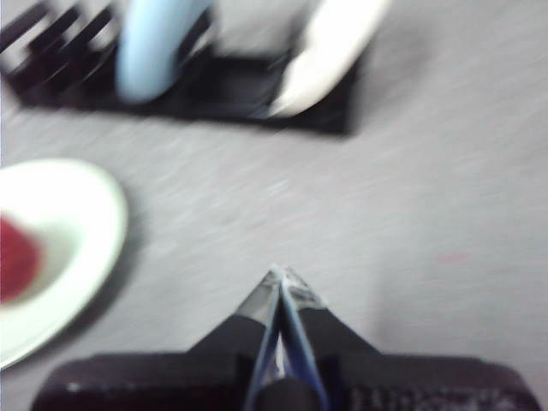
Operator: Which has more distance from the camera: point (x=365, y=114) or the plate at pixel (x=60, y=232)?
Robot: point (x=365, y=114)
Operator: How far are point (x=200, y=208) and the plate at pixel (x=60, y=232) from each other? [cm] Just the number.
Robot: 12
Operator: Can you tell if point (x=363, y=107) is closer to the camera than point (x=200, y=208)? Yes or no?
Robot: No
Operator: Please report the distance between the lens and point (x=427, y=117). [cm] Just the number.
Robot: 40
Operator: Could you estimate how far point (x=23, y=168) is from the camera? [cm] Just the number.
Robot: 36
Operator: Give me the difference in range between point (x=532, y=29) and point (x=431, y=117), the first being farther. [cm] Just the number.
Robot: 8
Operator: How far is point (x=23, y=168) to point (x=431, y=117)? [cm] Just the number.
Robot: 40
